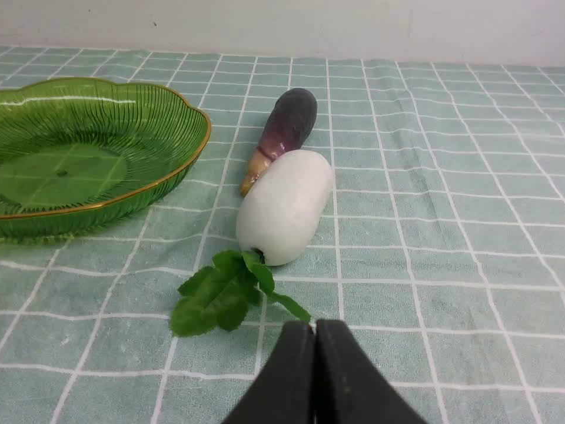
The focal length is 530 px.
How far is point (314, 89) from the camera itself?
2.133ft

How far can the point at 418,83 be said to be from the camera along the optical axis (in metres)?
0.675

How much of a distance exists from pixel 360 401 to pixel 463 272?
0.308 m

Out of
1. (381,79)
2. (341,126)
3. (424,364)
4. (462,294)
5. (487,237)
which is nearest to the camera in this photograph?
(424,364)

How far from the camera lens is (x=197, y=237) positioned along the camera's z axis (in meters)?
0.390

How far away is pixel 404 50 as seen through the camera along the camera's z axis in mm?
739

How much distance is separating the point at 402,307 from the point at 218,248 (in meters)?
0.134

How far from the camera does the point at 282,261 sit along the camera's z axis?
35.3 centimetres

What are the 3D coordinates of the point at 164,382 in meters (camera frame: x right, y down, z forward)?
(-0.063, 0.091, 0.286)

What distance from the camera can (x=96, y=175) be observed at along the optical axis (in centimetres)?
46.6

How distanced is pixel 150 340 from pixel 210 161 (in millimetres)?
217

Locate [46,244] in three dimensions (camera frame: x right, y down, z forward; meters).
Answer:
(-0.165, 0.023, 0.380)

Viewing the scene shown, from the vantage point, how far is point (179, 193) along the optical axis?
440mm

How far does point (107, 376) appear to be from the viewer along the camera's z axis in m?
0.289

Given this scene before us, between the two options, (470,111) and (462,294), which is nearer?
(462,294)

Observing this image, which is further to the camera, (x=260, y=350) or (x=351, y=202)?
(x=351, y=202)

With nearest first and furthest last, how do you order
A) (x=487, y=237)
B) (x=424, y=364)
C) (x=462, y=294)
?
(x=424, y=364) → (x=462, y=294) → (x=487, y=237)

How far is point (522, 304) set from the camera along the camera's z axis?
342 mm

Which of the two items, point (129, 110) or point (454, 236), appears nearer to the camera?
point (454, 236)

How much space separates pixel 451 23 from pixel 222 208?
469 millimetres

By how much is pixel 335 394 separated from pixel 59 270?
317mm

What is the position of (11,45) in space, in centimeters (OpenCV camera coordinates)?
(-37.7, -23.1, 76.2)

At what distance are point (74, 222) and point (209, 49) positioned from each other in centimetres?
45.8
